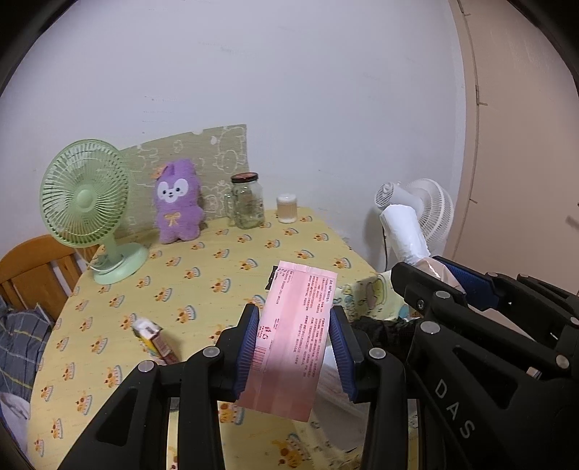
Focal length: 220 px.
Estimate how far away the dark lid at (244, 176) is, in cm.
54.2
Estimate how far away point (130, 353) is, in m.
0.24
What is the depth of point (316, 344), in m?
0.11
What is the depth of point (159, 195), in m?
0.50
